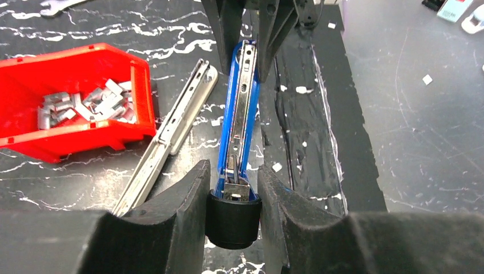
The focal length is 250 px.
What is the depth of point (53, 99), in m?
0.37
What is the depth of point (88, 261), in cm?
3.5
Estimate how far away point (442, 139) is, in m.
0.36
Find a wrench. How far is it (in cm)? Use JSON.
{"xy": [45, 12], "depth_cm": 43.8}
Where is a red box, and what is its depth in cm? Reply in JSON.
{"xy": [75, 71], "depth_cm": 33.8}
